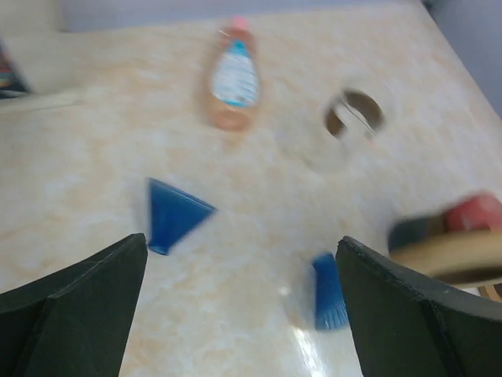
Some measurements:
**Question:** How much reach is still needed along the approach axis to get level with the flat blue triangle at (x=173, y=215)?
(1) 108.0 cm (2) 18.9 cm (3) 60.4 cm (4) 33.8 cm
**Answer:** (2)

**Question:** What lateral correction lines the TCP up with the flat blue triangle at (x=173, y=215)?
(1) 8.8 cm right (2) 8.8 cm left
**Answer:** (2)

